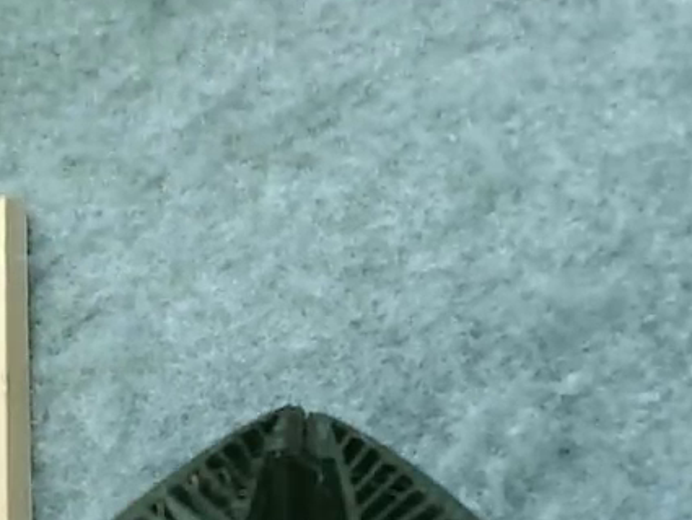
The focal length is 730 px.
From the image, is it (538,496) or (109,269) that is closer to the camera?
(538,496)

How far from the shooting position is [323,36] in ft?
0.62

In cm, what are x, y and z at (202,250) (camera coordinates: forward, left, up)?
(17.3, 3.4, 0.2)

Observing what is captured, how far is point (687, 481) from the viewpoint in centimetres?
13.5

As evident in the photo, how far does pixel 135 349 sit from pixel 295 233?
0.04 m

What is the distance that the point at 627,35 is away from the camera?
0.556 ft

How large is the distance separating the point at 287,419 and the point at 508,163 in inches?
3.19

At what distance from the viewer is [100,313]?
0.566 feet

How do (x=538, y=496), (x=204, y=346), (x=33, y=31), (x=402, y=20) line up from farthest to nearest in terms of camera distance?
(x=33, y=31) > (x=402, y=20) > (x=204, y=346) > (x=538, y=496)

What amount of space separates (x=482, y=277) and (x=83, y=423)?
0.09 metres

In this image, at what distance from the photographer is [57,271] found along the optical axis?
0.591 ft

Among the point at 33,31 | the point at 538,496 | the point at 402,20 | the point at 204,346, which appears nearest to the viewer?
the point at 538,496

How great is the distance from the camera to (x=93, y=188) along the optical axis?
187mm

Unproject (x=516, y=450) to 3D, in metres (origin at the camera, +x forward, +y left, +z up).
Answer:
(0.143, -0.034, -0.037)

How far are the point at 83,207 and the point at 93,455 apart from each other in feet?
0.20

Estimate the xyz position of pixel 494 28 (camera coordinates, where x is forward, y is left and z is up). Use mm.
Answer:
(178, -36, 55)

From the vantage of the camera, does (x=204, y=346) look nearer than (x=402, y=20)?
Yes

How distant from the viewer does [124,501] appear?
0.506ft

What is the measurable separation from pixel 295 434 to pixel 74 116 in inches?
4.79

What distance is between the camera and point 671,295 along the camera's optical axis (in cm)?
14.7

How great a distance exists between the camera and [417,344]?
153 mm
